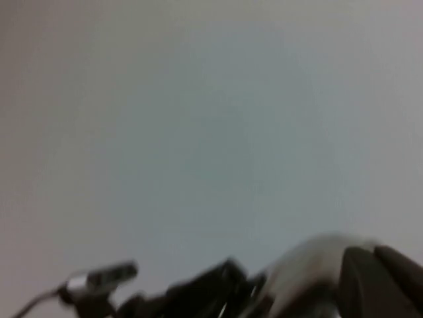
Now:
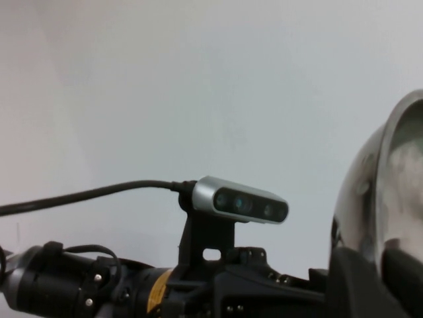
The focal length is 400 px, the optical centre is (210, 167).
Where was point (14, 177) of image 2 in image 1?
out of view
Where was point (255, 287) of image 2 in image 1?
moved
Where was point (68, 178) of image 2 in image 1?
out of view
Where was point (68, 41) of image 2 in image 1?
out of view
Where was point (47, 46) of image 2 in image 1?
out of view
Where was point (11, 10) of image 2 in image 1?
out of view
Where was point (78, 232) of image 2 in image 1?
out of view
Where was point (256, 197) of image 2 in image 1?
moved
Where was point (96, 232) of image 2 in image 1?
out of view
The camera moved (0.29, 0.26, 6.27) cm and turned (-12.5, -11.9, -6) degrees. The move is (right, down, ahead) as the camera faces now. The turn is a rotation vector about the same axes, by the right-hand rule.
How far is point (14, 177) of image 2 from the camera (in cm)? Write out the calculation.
In image 1: out of view, so can't triangulate
Depth by eye ≈ 87.4 cm
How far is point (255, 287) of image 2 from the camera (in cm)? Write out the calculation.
In image 1: it moved, so can't triangulate
Depth by eye ≈ 19.6 cm
